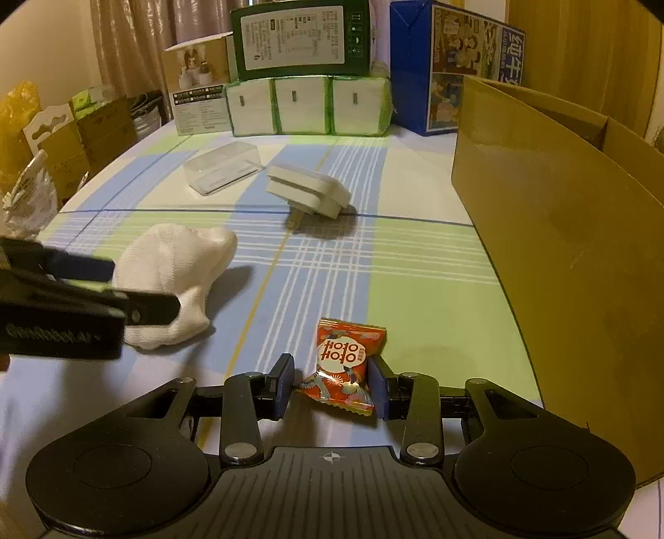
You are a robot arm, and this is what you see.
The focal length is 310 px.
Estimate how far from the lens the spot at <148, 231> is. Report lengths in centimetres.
around 18.1 centimetres
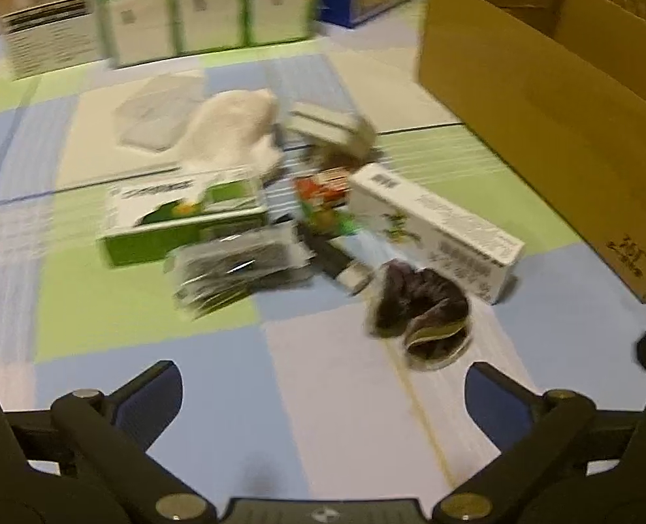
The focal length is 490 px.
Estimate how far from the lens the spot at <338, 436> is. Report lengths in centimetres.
around 25.0 centimetres
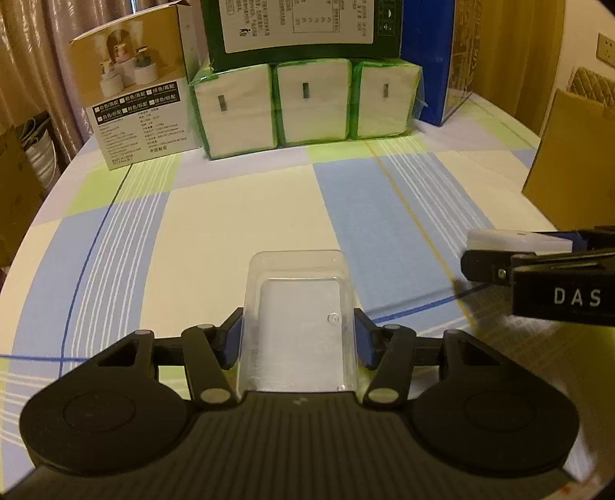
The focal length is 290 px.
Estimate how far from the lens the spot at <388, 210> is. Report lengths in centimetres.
around 23.4 centimetres
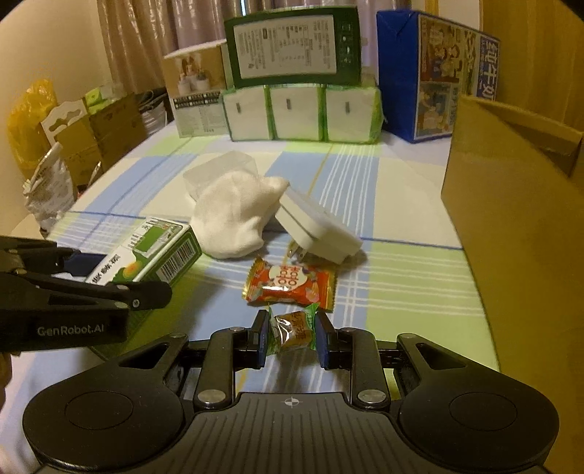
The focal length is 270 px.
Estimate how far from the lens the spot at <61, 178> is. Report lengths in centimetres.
around 79.6 centimetres
